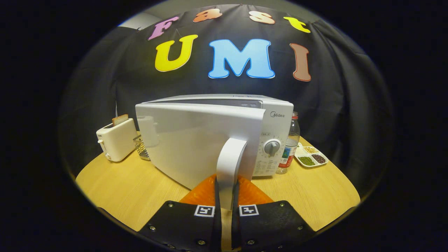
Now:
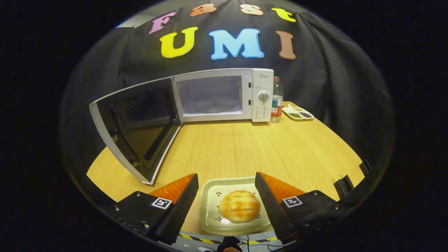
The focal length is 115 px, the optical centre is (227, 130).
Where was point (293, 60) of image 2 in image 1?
[308, 82]
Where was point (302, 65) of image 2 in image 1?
[317, 89]
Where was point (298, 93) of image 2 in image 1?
[310, 126]
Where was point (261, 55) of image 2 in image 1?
[272, 75]
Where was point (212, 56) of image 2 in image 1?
[211, 74]
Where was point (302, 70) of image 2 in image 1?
[317, 96]
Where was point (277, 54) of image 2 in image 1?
[290, 74]
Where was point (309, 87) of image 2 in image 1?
[323, 117]
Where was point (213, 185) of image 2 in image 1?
out of view
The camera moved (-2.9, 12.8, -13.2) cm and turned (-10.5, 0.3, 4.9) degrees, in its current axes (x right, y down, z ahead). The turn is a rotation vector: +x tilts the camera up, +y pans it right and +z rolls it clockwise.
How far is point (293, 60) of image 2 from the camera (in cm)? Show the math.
Same point in image 1: (308, 82)
Lens distortion: too large to triangulate
Estimated depth ≈ 53.8 cm
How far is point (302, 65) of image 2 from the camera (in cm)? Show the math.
Same point in image 1: (317, 89)
Lens distortion: too large to triangulate
Estimated depth ≈ 54.1 cm
